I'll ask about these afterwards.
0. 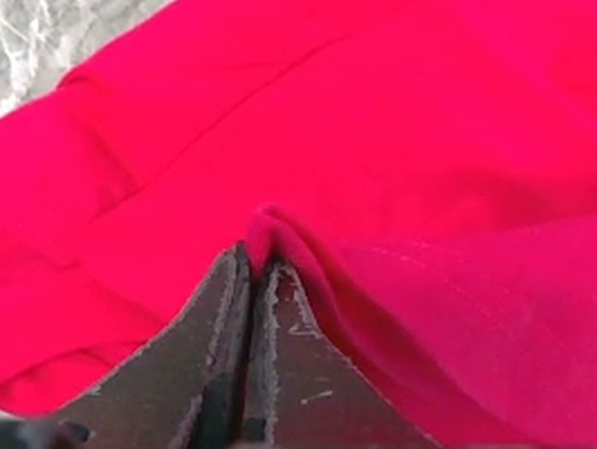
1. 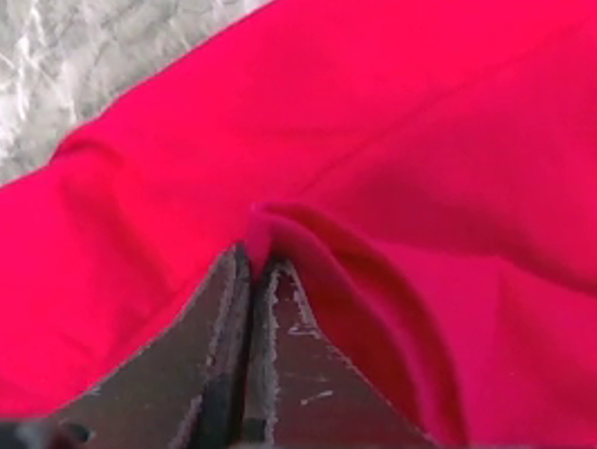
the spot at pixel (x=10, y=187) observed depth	0.208m
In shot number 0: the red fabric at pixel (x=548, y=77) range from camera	0.299m
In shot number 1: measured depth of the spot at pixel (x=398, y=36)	0.217m
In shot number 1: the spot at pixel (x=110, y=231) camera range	0.211m
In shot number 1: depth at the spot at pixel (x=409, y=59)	0.217m
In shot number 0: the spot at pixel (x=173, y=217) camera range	0.288m
